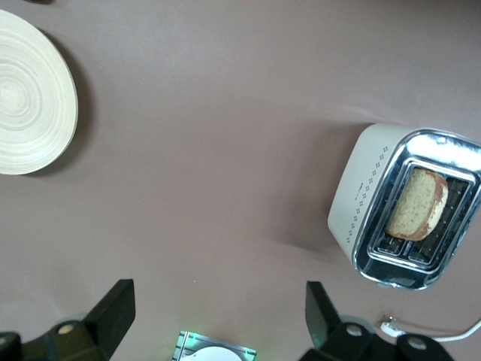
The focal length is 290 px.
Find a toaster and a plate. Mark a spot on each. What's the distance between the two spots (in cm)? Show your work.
Toaster: at (388, 150), depth ≈ 43.1 cm
Plate: at (39, 104), depth ≈ 55.5 cm
Difference in the image plane ≈ 61.7 cm
Depth difference = 55.5 − 43.1 = 12.4 cm
Straight-line distance = √(difference in the image plane² + depth difference²) = √(61.7² + 12.4²) = 62.9 cm
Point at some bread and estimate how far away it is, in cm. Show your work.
Pixel: (419, 206)
Edges: (406, 239), (434, 172)
Size in the image = √((434 − 406)² + (239 − 172)²) = 73 px
Real size ≈ 10.3 cm
Depth = focal length × real size / size in the image = 290 × 10.3 / 73 = 40.9 cm
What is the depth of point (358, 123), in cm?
57.3
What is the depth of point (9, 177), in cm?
62.7
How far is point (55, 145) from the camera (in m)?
0.57
